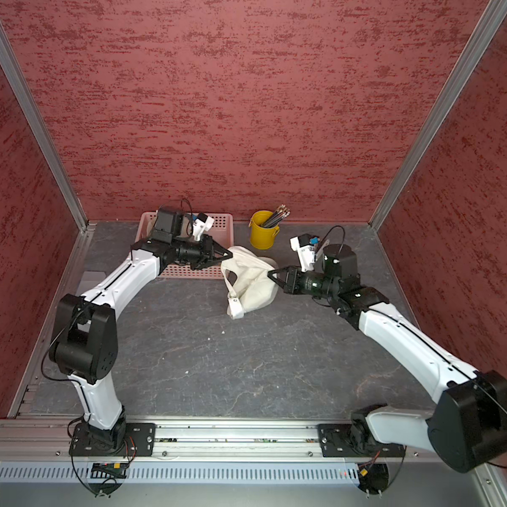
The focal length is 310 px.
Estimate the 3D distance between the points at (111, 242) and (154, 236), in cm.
52.0
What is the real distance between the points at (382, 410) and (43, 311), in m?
0.99
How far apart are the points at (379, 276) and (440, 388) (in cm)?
69.6
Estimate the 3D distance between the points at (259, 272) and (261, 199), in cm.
44.2
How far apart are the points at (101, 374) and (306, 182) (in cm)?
92.4
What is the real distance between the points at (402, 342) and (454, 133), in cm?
70.9
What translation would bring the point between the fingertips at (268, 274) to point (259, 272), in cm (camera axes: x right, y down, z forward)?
-2.1, -0.4, 1.8
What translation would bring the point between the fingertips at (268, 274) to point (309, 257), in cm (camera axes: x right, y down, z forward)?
8.4, -4.7, -7.5
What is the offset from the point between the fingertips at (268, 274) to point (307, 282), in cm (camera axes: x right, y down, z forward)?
7.4, 1.0, -10.1
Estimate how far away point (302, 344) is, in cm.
92.2
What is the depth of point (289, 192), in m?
1.16
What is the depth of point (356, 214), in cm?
124.4
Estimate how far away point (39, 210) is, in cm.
97.6
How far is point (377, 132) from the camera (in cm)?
96.8
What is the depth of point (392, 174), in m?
1.09
